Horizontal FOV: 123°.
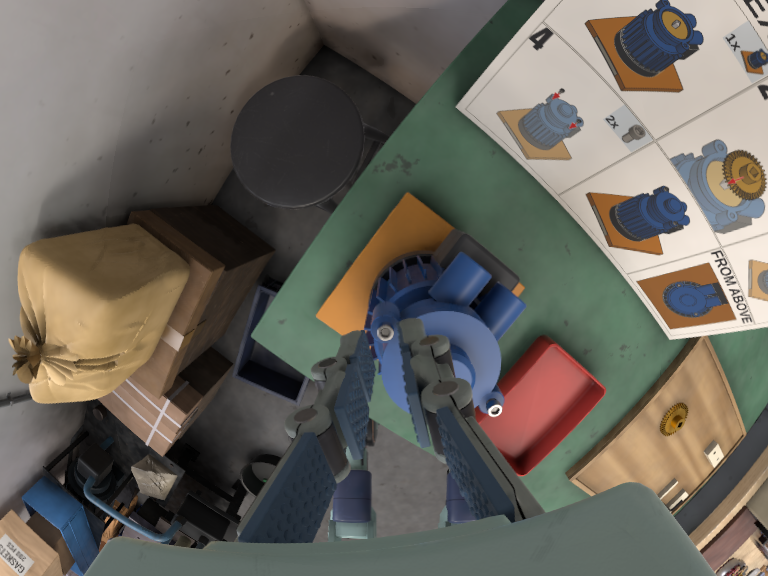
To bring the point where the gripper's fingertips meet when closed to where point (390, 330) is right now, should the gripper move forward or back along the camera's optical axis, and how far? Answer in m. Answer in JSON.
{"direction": "forward", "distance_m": 0.038}

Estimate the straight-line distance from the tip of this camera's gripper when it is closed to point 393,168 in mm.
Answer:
244

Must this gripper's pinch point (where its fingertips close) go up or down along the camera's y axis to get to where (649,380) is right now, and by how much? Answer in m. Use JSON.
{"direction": "down", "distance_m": 0.098}

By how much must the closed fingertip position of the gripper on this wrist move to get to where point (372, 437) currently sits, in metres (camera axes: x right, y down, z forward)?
(-0.028, 0.318, 0.629)

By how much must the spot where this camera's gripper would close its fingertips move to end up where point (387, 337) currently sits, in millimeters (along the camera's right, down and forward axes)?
(1, -7, 39)

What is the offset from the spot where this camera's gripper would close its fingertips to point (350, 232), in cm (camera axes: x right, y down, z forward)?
(-3.6, -9.3, 20.2)

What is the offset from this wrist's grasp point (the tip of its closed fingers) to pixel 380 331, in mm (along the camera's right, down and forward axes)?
(-3, -10, 38)

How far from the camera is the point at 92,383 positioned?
1.905ft

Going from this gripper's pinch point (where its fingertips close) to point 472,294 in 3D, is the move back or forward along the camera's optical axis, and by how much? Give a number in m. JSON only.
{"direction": "forward", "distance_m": 0.058}

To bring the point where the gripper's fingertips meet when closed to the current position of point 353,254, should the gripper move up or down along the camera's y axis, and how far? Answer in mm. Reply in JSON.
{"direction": "up", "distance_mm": 71}

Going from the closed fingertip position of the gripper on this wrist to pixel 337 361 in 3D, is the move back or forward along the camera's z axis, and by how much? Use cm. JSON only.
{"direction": "back", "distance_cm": 1.8}

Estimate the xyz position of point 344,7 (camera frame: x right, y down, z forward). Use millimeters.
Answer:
(-91, -650, 647)

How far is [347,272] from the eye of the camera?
0.360 m

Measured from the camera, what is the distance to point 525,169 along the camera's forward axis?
0.349 meters

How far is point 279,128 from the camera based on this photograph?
0.670m

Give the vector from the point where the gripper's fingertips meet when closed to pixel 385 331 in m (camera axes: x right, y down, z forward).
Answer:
(0.000, -0.010, 0.042)

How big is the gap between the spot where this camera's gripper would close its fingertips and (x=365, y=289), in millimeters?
201
